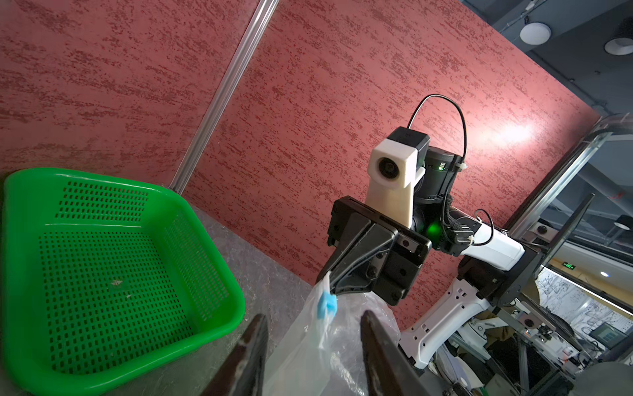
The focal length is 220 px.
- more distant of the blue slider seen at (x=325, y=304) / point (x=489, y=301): Point (x=489, y=301)
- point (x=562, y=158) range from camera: 703 millimeters
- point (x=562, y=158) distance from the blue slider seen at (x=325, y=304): 981 millimeters
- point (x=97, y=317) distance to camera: 333 millimeters
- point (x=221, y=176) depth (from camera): 786 millimeters
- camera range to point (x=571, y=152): 691 millimeters
